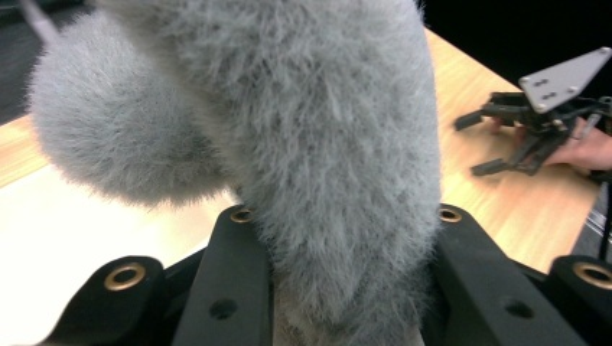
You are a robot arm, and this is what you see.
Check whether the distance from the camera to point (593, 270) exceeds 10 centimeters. no
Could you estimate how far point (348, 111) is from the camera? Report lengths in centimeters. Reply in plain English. From the viewpoint of this photo, point (348, 111) is 6.1 centimeters away.
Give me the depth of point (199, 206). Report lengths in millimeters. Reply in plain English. The estimated depth of point (199, 206) from the camera is 361 millimeters.
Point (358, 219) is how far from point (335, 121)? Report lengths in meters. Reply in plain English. The straight-line distance between point (335, 121) and point (358, 219) is 0.021 meters.
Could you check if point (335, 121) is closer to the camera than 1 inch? no
